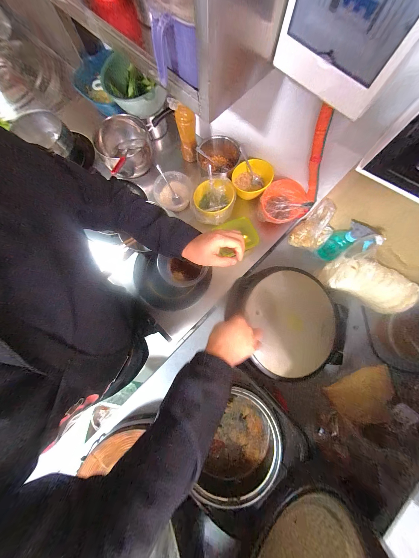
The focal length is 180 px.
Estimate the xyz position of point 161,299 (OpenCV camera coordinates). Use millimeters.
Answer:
(-172, 72, 650)

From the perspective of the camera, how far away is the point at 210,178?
2.005ft

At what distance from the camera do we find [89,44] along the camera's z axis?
617 millimetres

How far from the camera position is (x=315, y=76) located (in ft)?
1.05

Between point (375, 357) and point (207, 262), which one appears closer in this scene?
point (207, 262)

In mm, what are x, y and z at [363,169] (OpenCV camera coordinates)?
(272, -194, 319)

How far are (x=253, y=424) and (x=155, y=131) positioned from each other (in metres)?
1.05

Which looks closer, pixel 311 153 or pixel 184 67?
pixel 184 67

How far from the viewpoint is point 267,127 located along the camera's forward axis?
0.53 meters

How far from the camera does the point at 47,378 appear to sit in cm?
22.4

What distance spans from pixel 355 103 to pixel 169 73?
0.32 m

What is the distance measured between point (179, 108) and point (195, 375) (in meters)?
0.72

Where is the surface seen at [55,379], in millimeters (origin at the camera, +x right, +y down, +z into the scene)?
(-204, 133, 239)

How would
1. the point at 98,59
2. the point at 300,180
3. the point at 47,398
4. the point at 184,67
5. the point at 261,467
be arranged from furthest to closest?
the point at 98,59 > the point at 300,180 > the point at 261,467 > the point at 184,67 > the point at 47,398

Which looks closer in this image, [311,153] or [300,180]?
[311,153]

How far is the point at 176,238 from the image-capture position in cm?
41.0

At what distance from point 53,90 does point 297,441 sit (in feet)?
4.76

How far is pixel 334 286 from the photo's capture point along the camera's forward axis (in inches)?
22.47

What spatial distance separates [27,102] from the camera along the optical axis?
2.413 ft

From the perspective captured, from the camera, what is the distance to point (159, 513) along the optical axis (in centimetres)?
20.0

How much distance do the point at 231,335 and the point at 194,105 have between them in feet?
1.43

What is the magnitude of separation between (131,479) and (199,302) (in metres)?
0.79

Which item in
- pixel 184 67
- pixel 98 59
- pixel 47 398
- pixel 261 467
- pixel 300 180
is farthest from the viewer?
pixel 98 59
